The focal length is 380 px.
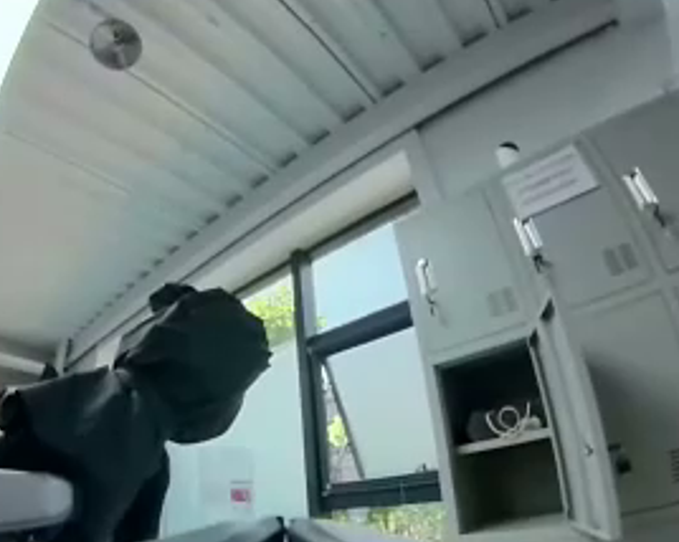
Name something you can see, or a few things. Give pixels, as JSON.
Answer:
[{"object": "umbrella", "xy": [125, 429]}]

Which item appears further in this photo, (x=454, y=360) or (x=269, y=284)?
(x=269, y=284)

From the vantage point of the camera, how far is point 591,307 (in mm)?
758

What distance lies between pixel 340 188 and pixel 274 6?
940 mm

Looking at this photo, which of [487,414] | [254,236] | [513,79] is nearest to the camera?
[487,414]

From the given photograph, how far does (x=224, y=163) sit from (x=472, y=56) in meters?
1.438

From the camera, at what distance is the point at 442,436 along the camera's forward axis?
0.831m

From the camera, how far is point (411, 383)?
1.778 metres

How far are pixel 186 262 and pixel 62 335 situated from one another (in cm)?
236.7

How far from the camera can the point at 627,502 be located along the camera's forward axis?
0.562 m

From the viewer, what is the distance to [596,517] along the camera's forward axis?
1.532 feet

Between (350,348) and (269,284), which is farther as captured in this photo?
(269,284)

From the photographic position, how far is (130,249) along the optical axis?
2.654 m

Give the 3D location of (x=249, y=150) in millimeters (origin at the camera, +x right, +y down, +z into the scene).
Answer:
(-502, -699, 2137)

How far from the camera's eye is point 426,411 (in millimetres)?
1683

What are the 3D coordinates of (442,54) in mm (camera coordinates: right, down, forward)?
(522, -1083, 1820)

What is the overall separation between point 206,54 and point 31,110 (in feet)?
3.240

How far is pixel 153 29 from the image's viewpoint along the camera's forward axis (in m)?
1.479
